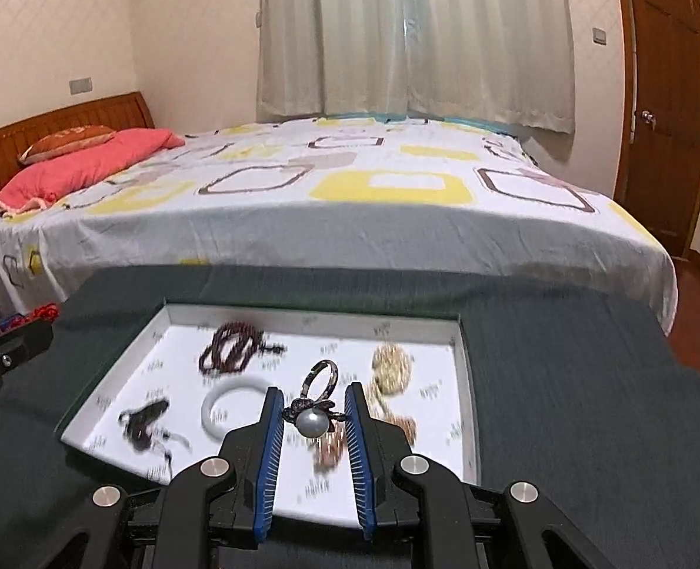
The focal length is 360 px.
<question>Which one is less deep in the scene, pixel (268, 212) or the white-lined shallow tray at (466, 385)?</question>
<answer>white-lined shallow tray at (466, 385)</answer>
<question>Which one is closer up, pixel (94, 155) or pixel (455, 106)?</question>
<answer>pixel (94, 155)</answer>
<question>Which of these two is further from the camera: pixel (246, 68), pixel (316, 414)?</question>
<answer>pixel (246, 68)</answer>
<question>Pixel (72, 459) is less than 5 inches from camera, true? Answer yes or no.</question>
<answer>no</answer>
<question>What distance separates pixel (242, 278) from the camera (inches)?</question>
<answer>20.1</answer>
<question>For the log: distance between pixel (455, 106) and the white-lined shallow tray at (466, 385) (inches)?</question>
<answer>65.9</answer>
